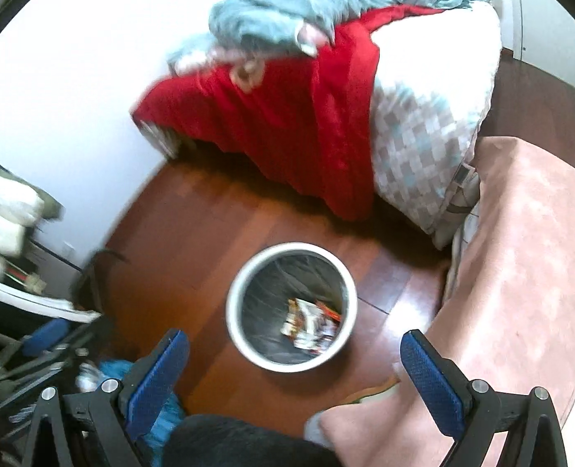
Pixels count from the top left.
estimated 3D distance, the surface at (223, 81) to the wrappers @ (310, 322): 28 inches
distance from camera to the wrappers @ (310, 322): 23 inches
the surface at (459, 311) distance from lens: 9 inches
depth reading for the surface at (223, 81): 25 inches
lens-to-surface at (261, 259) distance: 20 inches
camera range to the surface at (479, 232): 12 inches
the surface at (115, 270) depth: 45 inches
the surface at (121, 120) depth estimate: 43 inches
